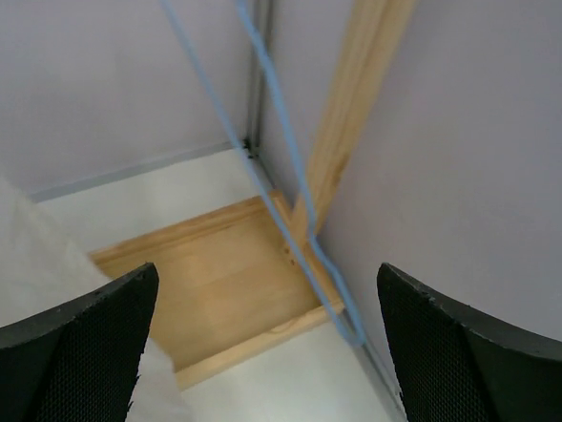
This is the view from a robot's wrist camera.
i need the depth for the surface at x=266, y=352
[centimetres] Tell me briefly.
It's about 56.5 cm away.
Where in the image can you see the slanted wooden brace?
x=351, y=91
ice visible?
No.
